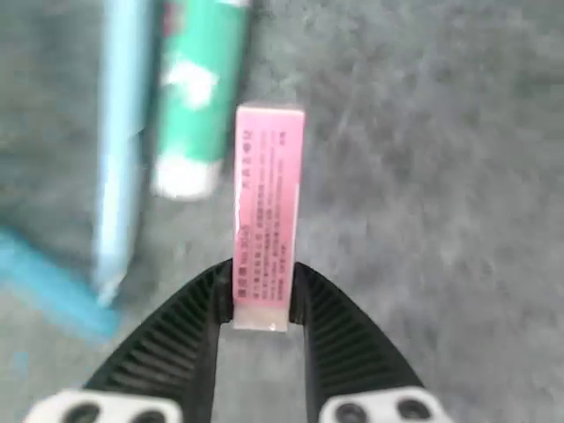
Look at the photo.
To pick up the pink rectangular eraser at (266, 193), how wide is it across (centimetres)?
It measures about 1.7 cm.
